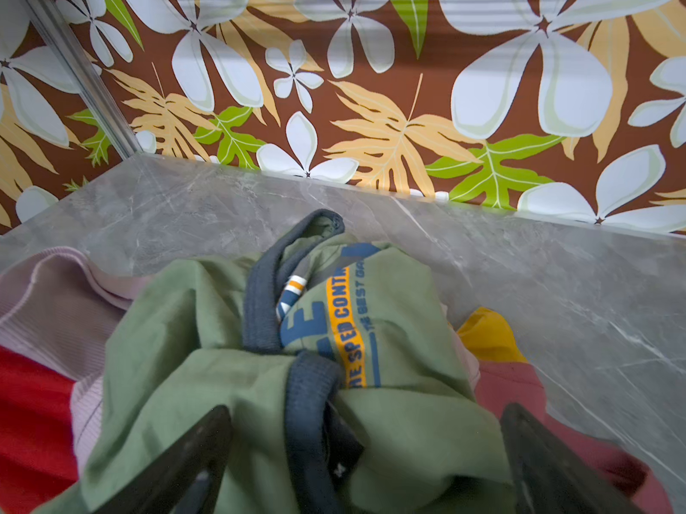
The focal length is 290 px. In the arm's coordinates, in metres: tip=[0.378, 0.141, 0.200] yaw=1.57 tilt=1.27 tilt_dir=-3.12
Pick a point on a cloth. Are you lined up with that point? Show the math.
Cloth: at (366, 318)
Going straight down, the gripper lands at: (378, 510)
Error right in the image ≈ 0.001 m
Error up in the image ≈ 0.046 m
Image right, in the arm's axes = (cos(yaw), sin(yaw)) = (cos(1.57), sin(1.57)) = (0.001, 1.000)
Image up, in the arm's axes = (-sin(yaw), cos(yaw)) = (-1.000, 0.001)
Move = error right × image right + error up × image up = 0.001 × (0.001, 1.000) + 0.046 × (-1.000, 0.001) = (-0.046, 0.001) m
New position = tip + move = (0.378, 0.141) + (-0.046, 0.001) = (0.332, 0.142) m
Distance to move = √((-0.046)² + 0.001²) = 0.046 m
Lined up (within 0.02 m)? 0.046 ≥ 0.02, so no
